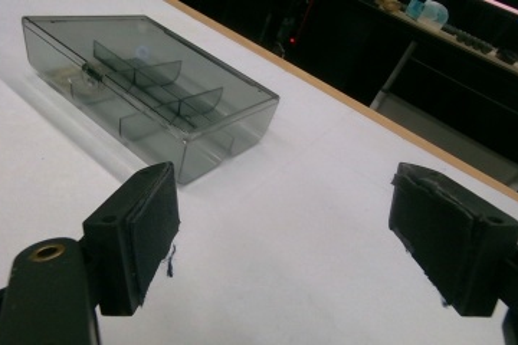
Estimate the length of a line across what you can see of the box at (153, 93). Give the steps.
True size ≈ 20.3 cm
Edge pixels: (25, 17), (245, 148)
Size in pixels = √((245 - 25)² + (148 - 17)²) = 256 px
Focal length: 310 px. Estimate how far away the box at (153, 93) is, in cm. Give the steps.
Distance = focal length × true size / size in pixels = 310 × 20.3 / 256 = 24.6 cm
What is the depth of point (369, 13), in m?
1.039
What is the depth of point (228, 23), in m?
1.479
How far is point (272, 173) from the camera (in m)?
0.276
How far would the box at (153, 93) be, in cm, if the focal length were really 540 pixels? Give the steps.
Distance = focal length × true size / size in pixels = 540 × 20.3 / 256 = 42.8 cm
